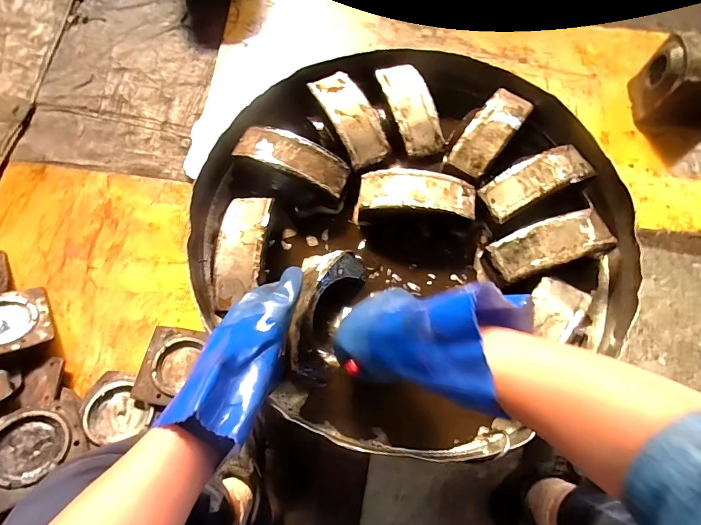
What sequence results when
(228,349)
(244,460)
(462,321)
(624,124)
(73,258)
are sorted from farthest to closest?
(624,124), (73,258), (244,460), (228,349), (462,321)

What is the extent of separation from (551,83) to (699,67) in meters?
0.329

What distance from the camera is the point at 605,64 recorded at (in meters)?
1.175

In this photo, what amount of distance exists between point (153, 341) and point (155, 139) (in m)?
0.595

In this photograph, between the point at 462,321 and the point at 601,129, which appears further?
the point at 601,129

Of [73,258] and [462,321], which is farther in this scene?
[73,258]

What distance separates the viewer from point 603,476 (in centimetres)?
22.8

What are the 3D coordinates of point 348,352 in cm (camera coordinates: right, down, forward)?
(-0.2, 8.6, 37.9)

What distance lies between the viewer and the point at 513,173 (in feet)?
1.808

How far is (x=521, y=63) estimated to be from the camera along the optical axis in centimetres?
118.8

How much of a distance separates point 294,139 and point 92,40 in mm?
1185

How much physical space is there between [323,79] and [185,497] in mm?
563

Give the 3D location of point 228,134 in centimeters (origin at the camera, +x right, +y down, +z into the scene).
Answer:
(-17.5, -18.5, 56.6)

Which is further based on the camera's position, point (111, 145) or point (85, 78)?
point (85, 78)

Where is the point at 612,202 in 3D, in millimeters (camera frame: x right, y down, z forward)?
(364, -83, 548)

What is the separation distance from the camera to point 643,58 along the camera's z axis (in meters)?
1.164

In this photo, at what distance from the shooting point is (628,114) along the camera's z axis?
1110 millimetres

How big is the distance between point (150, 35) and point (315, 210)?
3.669 ft

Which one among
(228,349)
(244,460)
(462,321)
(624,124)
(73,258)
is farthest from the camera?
(624,124)

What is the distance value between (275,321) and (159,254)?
2.306ft

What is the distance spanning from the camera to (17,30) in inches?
52.72

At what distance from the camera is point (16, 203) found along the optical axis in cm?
108.3

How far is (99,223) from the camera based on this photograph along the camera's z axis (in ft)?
3.343
